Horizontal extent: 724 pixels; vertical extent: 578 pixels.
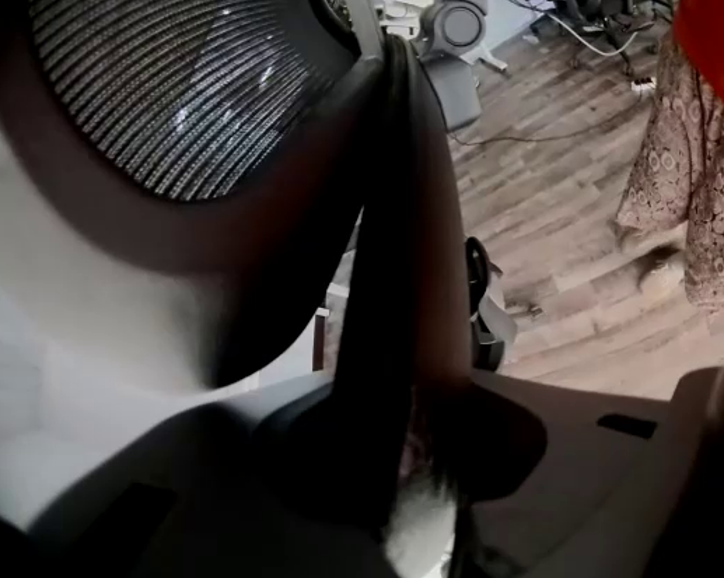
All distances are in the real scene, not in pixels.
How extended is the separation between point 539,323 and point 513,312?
131mm

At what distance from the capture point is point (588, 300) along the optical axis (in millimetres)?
563

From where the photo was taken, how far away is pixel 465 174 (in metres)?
1.180

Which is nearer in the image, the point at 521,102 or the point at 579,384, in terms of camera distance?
the point at 579,384

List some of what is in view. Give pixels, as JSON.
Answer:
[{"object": "mesh", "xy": [172, 60]}]

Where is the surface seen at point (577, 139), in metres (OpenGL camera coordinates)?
(1.127, 0.778, -0.595)

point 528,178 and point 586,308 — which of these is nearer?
point 586,308

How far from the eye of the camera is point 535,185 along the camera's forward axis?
2.608ft

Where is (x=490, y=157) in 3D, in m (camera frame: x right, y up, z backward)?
(0.814, 0.844, -1.039)

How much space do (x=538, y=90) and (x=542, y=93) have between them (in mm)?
57

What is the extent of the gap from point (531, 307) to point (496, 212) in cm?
55.9

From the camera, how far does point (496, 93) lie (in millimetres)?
1043

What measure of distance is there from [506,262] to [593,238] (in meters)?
0.422

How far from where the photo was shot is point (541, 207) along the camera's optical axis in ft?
2.512

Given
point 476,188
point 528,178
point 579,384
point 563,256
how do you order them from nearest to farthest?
point 579,384
point 563,256
point 528,178
point 476,188

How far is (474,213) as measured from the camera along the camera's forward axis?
1080 millimetres

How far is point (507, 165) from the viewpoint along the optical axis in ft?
3.075

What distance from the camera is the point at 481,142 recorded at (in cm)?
111.7
